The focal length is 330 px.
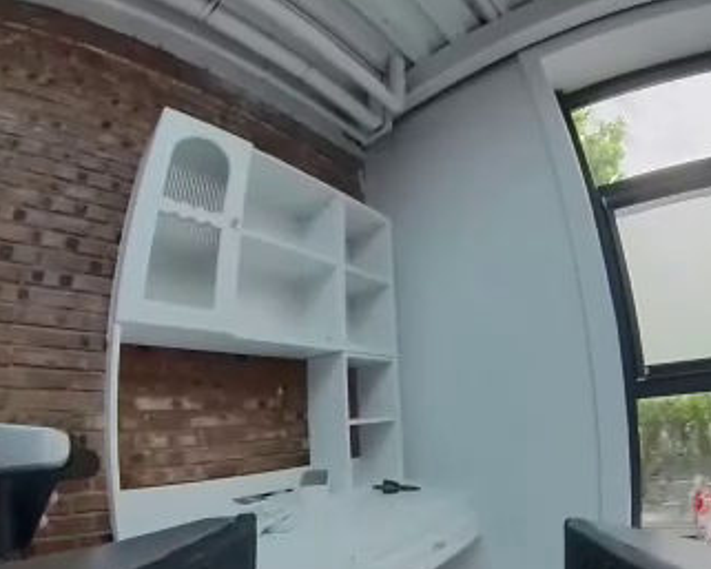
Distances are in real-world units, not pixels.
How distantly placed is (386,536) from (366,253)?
48.48 inches

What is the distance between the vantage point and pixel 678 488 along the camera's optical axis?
2.551ft

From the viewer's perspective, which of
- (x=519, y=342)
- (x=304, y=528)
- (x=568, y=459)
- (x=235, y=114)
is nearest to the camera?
(x=304, y=528)

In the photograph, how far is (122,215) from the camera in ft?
3.54

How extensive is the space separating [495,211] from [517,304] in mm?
440

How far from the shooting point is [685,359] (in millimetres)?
904

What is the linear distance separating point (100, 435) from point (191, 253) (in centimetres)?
60.6

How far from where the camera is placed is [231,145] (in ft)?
3.53

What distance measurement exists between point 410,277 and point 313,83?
104.6 cm

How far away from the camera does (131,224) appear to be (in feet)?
2.62

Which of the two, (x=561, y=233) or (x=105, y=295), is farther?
(x=561, y=233)

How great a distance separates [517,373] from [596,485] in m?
0.50

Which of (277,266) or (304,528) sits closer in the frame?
(304,528)

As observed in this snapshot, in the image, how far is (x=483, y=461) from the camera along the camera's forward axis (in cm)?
109.7

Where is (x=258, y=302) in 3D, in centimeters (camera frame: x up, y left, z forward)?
(-6.1, 37.3, 127.8)

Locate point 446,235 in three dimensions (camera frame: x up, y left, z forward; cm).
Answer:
(23.5, -41.4, 153.1)

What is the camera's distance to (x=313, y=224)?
146.7 cm

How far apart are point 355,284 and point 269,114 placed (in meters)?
1.02

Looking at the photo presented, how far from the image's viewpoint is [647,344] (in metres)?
1.03

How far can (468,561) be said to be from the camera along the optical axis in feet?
2.86

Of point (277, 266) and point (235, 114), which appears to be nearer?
point (277, 266)

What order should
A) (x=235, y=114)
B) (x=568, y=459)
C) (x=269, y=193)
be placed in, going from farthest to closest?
(x=235, y=114) → (x=269, y=193) → (x=568, y=459)

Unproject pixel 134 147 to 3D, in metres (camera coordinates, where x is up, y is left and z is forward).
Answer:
(0.540, 0.827, 1.166)
